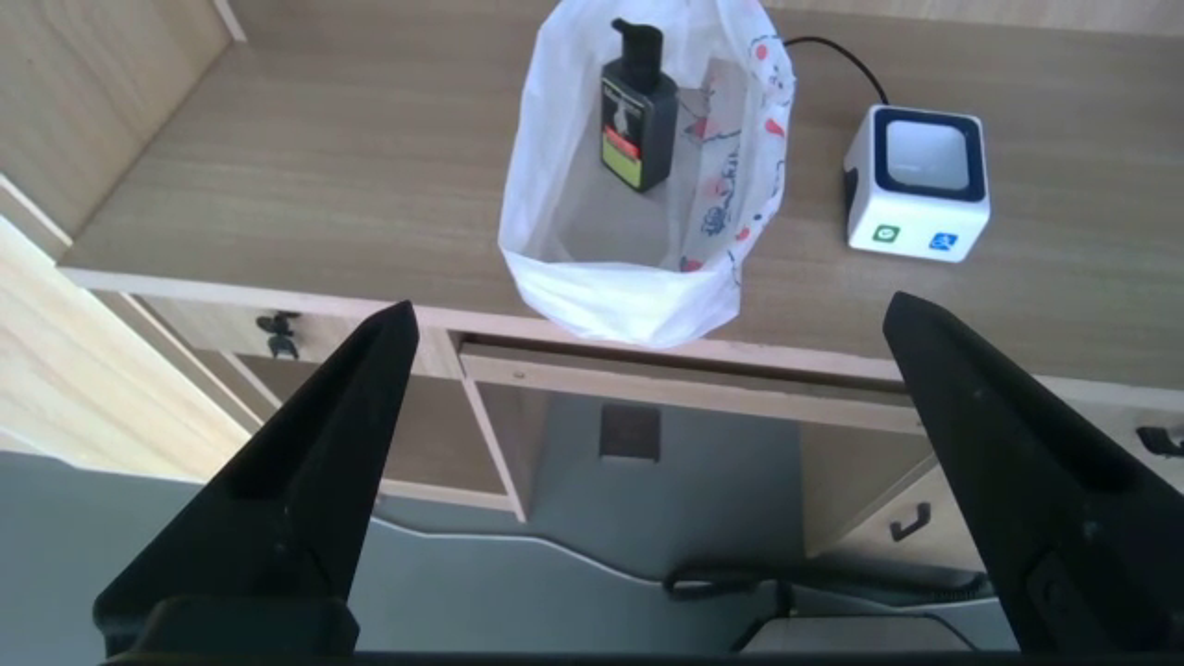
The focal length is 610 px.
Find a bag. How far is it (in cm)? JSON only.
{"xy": [631, 283], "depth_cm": 36.5}
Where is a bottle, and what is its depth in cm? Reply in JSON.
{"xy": [639, 91], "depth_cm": 44.7}
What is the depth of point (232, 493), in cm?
8.1
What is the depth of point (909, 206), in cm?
44.8
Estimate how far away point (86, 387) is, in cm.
72.4
